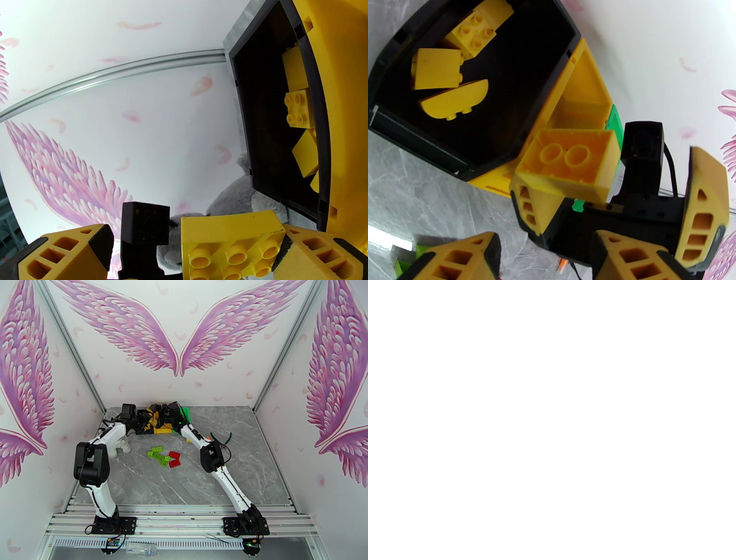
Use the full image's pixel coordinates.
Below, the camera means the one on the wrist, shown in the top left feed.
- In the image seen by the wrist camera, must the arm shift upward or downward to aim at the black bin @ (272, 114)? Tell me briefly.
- Up, toward the black bin @ (272, 114).
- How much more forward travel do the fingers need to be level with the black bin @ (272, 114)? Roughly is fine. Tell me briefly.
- Roughly 12 centimeters ahead of the tips.
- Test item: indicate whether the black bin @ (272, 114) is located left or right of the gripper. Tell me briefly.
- My answer: right.
